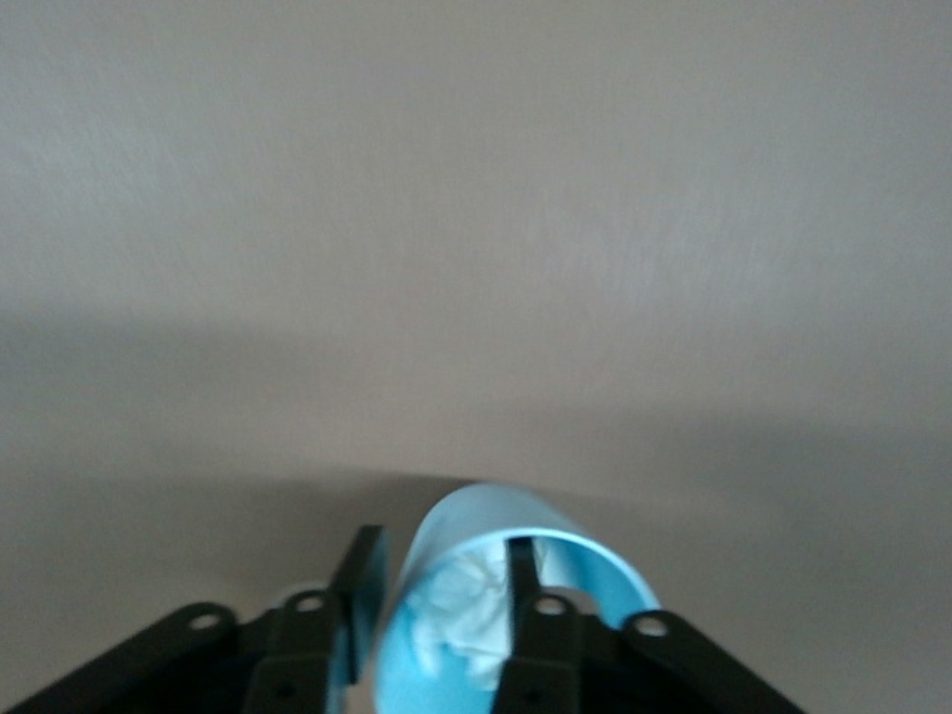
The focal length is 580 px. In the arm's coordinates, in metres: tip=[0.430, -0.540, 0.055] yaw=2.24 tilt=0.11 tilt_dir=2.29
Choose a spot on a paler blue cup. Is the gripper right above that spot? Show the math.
Paler blue cup: at (484, 513)
Going straight down, the gripper lands at: (437, 518)
Offset right in the picture: about 0.013 m
Offset up in the picture: about 0.014 m
Picture right, in the arm's axes = (cos(yaw), sin(yaw)) = (cos(2.24), sin(2.24)) = (-0.620, 0.784)
Picture up, in the arm's axes = (-sin(yaw), cos(yaw)) = (-0.784, -0.620)
Move = offset right * picture right + offset up * picture up = 0.013 * (-0.620, 0.784) + 0.014 * (-0.784, -0.620) = (-0.019, 0.002) m
New position = tip + move = (0.430, -0.540) + (-0.019, 0.002) = (0.411, -0.538) m
Length of the move = sqrt((-0.019)^2 + 0.002^2) = 0.019 m
Lined up (within 0.02 m)? 0.019 < 0.02, so yes
